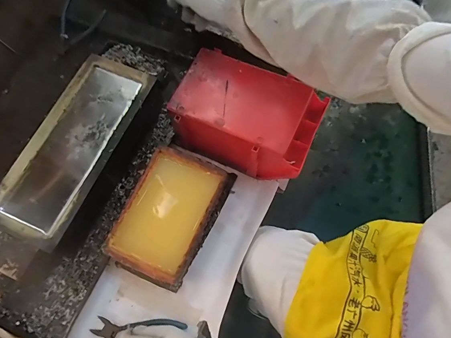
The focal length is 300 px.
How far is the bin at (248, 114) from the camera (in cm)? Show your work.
Edges: (179, 83), (310, 145)
Physical size ≈ 25.1 cm
Size in pixels = √((310 - 179)² + (145 - 83)²) = 145 px
Distance = focal length × physical size / size in pixels = 300 × 25.1 / 145 = 51.9 cm
